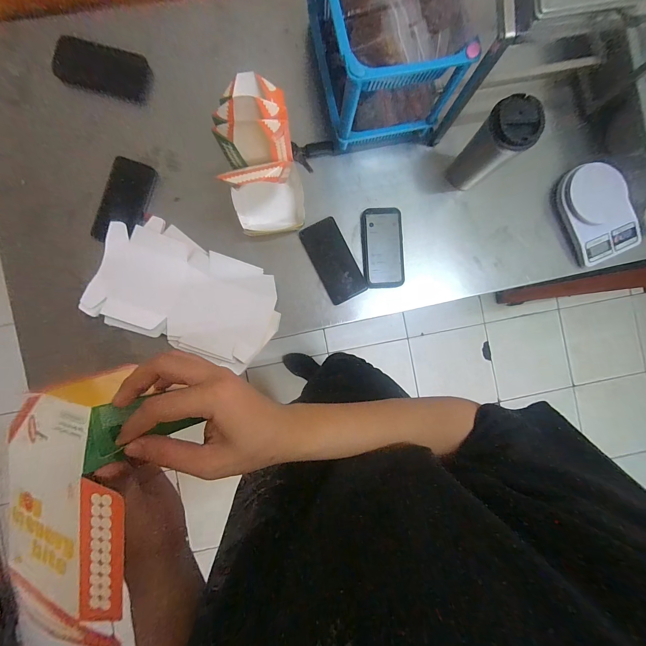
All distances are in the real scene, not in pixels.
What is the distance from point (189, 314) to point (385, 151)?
1.658ft

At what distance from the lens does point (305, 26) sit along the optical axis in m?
0.520

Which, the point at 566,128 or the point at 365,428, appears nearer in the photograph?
the point at 365,428

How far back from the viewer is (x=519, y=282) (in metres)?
0.599

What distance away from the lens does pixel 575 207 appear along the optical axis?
0.573 meters

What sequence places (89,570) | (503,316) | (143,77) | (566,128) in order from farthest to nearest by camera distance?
1. (503,316)
2. (566,128)
3. (143,77)
4. (89,570)

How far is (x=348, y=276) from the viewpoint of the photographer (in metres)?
0.589

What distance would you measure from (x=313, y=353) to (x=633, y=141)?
115.3 cm

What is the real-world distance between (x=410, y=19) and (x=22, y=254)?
74.6 centimetres

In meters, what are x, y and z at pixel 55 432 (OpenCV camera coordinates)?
(-0.216, 0.089, 0.234)

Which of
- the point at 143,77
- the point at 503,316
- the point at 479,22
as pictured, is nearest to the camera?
the point at 479,22

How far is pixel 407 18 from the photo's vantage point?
0.421 m

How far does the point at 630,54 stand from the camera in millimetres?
487

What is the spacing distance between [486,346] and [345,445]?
1362 mm

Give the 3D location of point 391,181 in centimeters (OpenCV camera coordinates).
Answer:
(14.3, -29.5, 60.5)

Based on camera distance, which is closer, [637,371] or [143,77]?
[143,77]

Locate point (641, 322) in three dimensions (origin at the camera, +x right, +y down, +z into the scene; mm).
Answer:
(1528, -1, 1388)

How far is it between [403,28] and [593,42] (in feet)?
1.316

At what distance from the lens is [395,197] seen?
61.0cm

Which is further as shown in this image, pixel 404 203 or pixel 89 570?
pixel 404 203

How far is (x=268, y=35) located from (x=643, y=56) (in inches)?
24.81

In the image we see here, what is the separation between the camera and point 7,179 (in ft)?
1.644

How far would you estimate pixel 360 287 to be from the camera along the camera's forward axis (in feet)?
1.930
